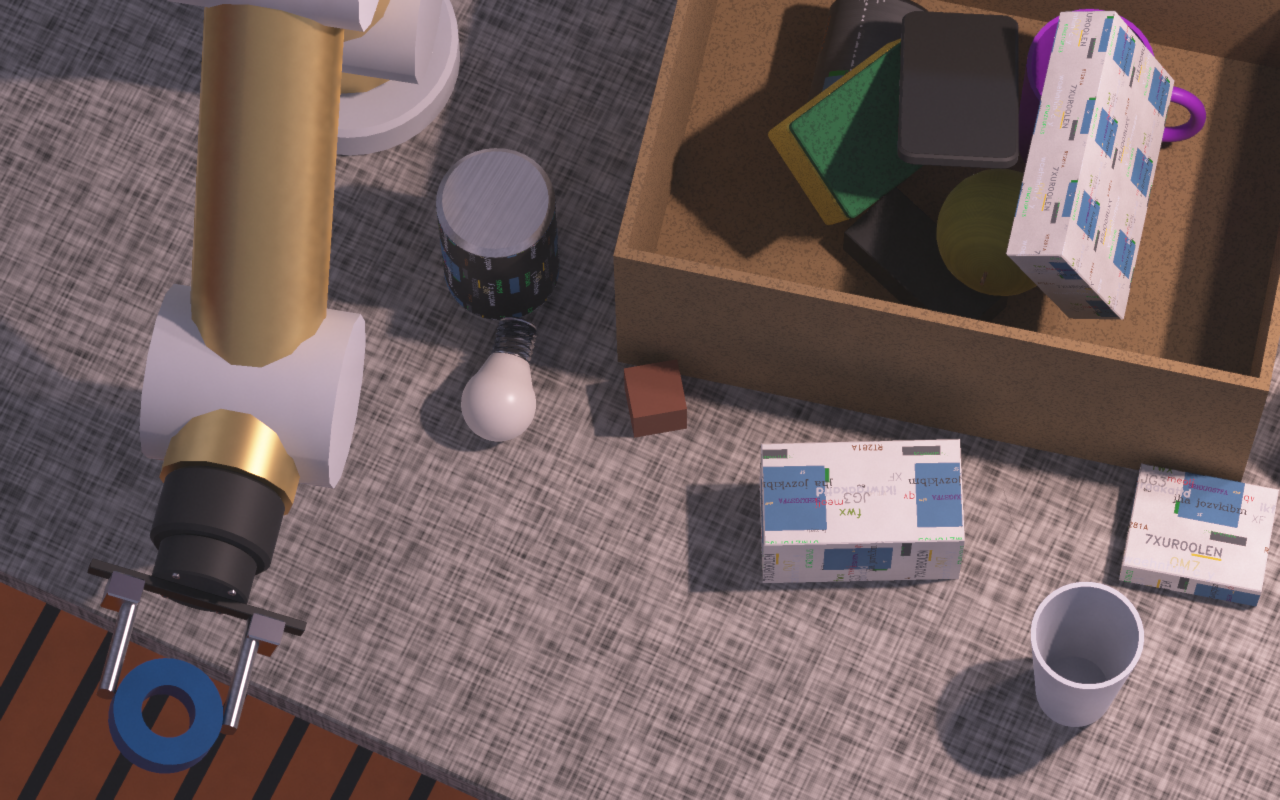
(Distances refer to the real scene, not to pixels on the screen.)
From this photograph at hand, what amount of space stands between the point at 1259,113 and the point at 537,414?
509mm

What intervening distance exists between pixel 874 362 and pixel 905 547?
0.380 ft

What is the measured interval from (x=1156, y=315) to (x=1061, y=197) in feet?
0.686

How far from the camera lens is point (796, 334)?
2.906m

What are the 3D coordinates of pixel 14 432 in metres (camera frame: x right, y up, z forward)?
(-0.396, -0.021, 3.002)

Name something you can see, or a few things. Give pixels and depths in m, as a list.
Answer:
- bulb [503,384]: 2.960 m
- phone [959,90]: 2.906 m

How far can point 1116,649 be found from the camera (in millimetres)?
2891

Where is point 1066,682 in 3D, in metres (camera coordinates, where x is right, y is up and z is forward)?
(0.254, -0.168, 2.822)

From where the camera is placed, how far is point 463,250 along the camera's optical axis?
2.931 metres

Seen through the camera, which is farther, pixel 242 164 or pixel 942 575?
pixel 942 575

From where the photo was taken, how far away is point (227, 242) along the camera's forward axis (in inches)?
109.36

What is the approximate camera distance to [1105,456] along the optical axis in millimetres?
2976

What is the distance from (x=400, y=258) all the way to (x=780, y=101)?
26.8cm

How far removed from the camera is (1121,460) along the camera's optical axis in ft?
9.763

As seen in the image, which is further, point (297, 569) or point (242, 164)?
point (297, 569)

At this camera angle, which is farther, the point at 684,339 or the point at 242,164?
the point at 684,339

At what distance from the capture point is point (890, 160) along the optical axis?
9.672ft

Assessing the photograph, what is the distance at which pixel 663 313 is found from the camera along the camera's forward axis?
9.592 feet
